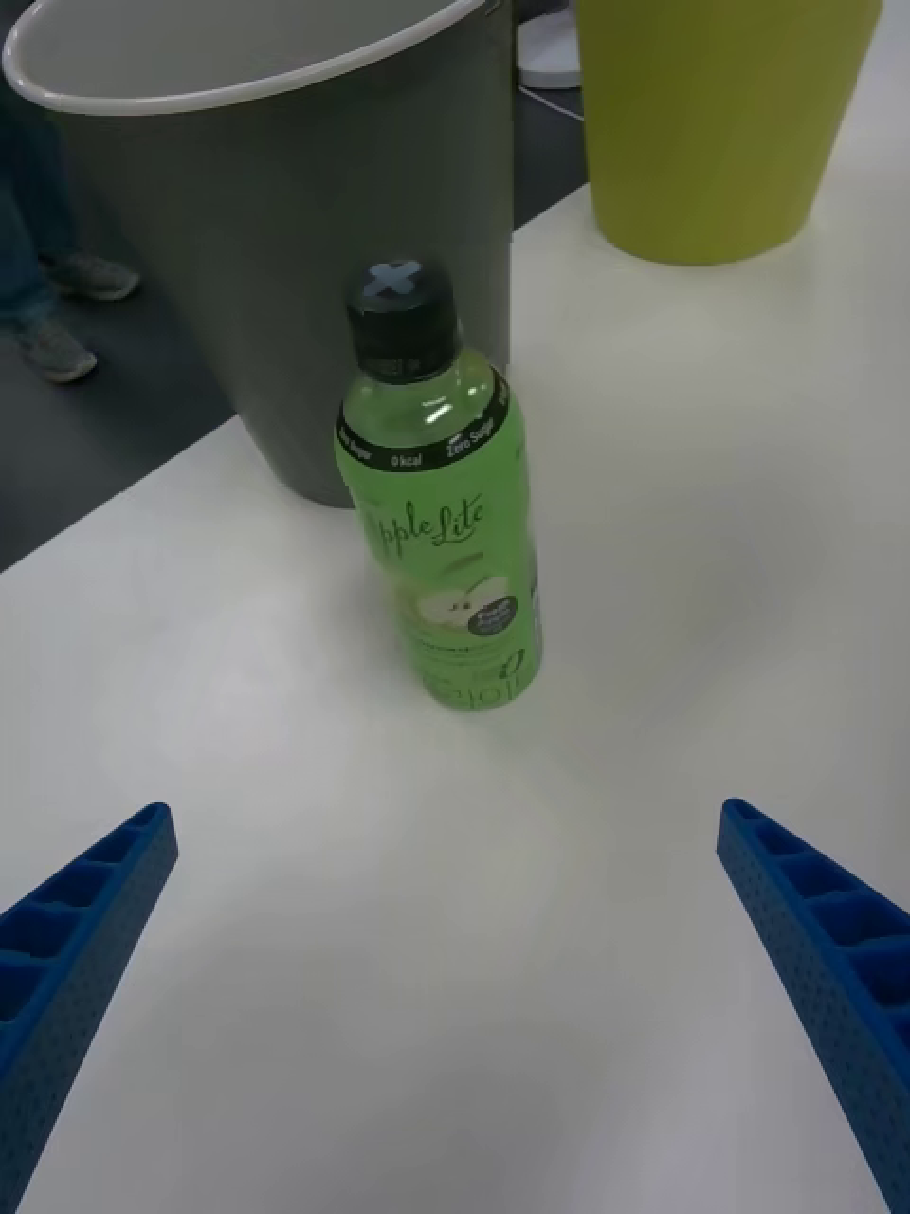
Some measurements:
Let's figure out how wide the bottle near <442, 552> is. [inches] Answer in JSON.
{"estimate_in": 2.3}
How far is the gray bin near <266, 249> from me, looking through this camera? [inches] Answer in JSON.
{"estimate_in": 11.3}
